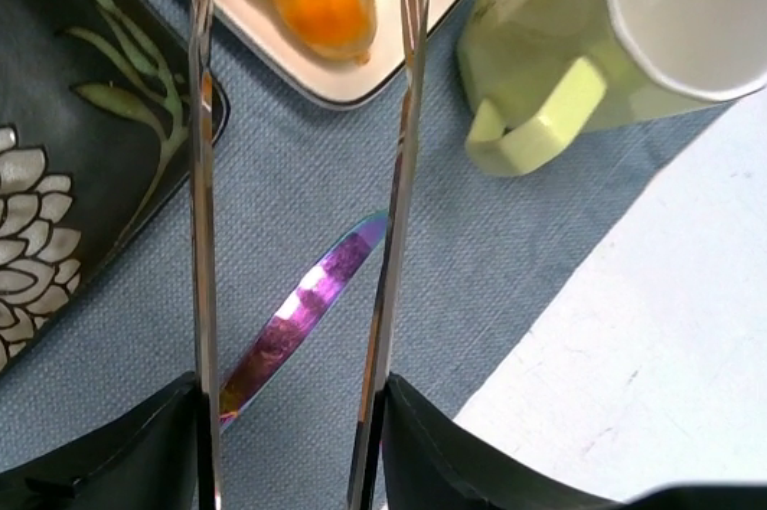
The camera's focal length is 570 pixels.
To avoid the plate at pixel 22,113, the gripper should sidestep right.
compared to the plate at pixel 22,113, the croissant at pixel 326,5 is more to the right in this shot.
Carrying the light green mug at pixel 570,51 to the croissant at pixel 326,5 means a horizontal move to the left in the frame.
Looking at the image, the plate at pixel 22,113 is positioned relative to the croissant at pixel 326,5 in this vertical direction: down.
